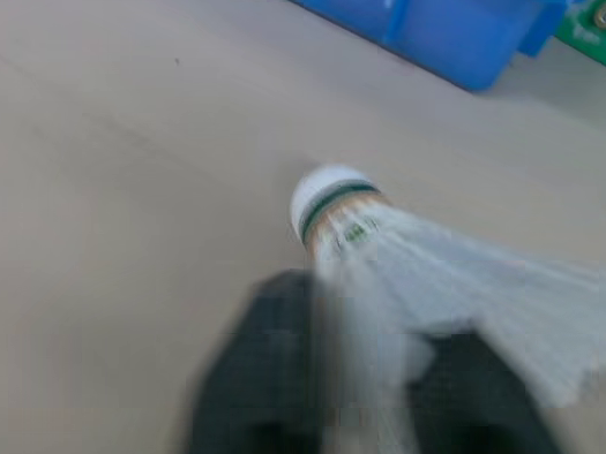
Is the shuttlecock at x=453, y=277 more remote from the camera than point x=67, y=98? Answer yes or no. No
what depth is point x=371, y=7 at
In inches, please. 7.4
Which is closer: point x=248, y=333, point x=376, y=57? point x=248, y=333
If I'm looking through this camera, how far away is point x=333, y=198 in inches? 4.6
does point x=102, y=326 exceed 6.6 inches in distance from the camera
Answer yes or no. No
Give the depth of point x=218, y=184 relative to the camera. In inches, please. 5.1
